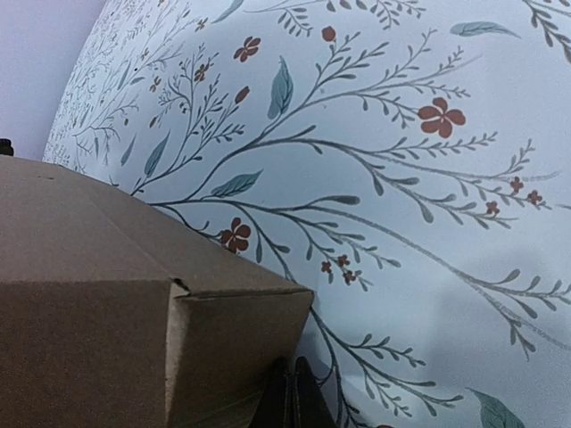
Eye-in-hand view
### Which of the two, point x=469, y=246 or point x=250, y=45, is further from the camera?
point x=250, y=45

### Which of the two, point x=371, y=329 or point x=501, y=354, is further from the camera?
point x=371, y=329

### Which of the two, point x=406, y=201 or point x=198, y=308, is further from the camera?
point x=406, y=201

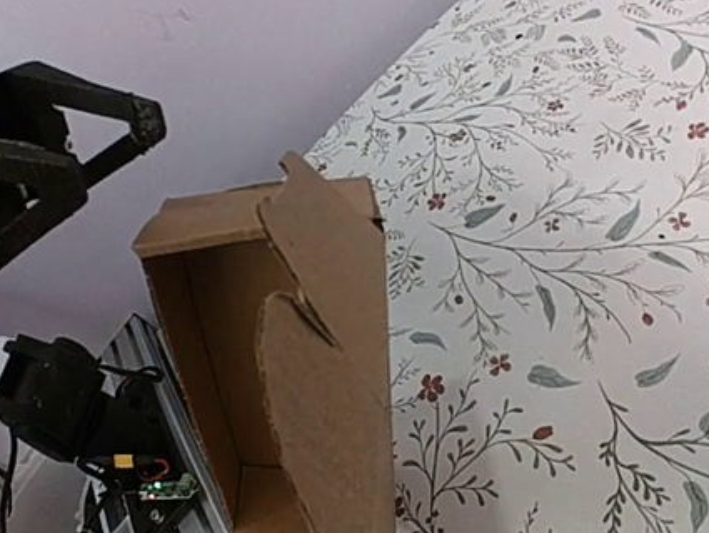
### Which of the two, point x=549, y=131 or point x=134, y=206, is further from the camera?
point x=134, y=206

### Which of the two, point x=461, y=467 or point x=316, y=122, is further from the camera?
point x=316, y=122

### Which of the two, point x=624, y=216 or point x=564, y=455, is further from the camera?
point x=624, y=216

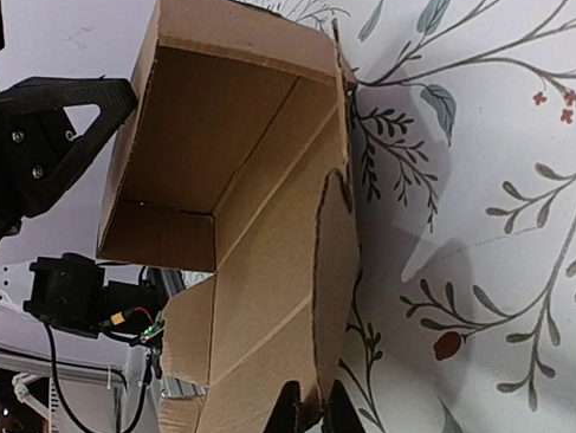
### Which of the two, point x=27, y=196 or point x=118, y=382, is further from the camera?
point x=118, y=382

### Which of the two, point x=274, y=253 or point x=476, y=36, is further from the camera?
point x=274, y=253

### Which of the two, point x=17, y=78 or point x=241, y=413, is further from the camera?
point x=17, y=78

